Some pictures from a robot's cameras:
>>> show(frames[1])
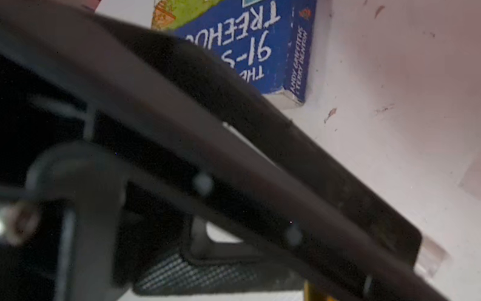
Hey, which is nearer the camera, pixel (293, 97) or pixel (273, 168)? Pixel (273, 168).
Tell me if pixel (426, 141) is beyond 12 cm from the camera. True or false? True.
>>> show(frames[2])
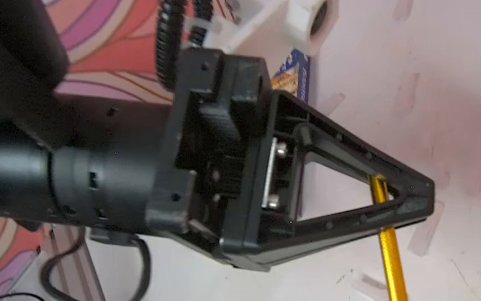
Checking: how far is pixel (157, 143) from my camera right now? 18.5 cm.
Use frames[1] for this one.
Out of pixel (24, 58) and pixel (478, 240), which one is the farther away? Pixel (478, 240).
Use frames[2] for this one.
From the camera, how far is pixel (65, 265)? 60.5 cm.
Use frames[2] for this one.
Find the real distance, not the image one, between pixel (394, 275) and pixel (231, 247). 7.1 cm.
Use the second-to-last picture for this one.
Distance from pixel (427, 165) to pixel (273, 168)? 15.5 cm.
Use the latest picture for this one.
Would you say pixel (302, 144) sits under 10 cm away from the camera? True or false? False.
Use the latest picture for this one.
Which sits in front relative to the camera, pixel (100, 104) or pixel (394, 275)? Pixel (394, 275).
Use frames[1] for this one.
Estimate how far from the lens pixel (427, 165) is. 19.6 cm.
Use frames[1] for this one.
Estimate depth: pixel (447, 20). 20.8 cm.
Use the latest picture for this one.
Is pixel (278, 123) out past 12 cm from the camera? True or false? True.
